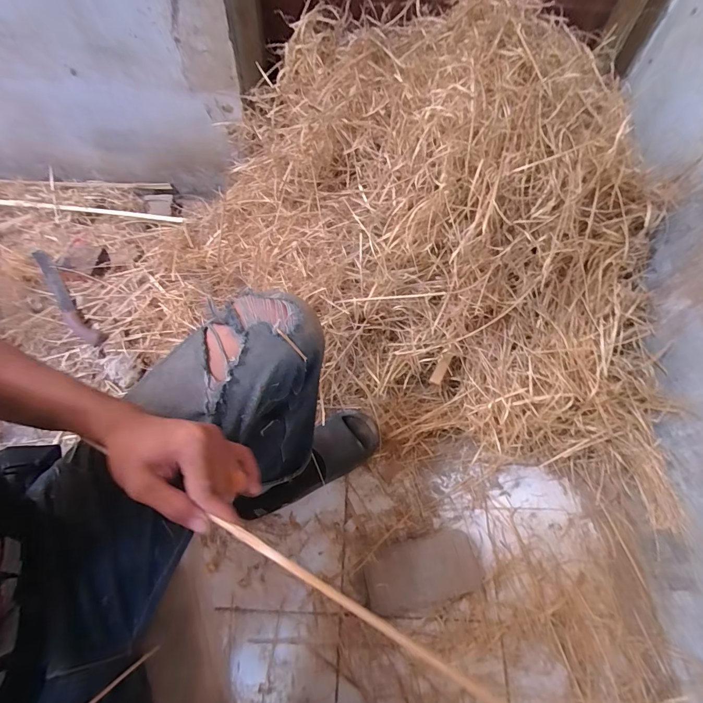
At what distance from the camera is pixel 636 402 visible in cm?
77.4

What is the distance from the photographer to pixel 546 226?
2.181 ft

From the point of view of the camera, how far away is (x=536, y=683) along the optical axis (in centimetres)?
68.5

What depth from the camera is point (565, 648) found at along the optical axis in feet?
2.31

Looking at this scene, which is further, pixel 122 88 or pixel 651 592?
pixel 122 88

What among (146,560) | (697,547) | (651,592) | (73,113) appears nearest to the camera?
(146,560)

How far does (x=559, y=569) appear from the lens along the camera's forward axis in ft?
2.56

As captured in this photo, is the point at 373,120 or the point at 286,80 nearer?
the point at 373,120

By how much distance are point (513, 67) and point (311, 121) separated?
37.7 cm

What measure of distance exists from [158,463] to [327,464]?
19.34 inches

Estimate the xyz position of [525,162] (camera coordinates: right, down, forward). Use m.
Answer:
(0.283, -0.308, 0.637)

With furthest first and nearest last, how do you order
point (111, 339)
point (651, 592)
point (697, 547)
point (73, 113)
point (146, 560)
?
point (73, 113)
point (111, 339)
point (651, 592)
point (697, 547)
point (146, 560)

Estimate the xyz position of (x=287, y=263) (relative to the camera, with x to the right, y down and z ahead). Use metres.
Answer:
(-0.130, -0.180, 0.797)

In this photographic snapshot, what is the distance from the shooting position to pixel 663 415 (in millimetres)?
747

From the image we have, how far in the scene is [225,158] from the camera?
3.665 ft

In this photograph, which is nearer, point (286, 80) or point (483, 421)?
point (483, 421)

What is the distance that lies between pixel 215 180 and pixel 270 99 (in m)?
0.34

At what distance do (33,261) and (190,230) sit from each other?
17.25 inches

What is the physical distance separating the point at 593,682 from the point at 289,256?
93.7cm

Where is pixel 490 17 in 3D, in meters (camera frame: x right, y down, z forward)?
(0.241, -0.578, 0.679)

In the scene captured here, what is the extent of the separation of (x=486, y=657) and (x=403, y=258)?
73.7 cm

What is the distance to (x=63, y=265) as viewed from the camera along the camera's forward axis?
3.497 ft

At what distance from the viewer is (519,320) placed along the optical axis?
2.650 feet
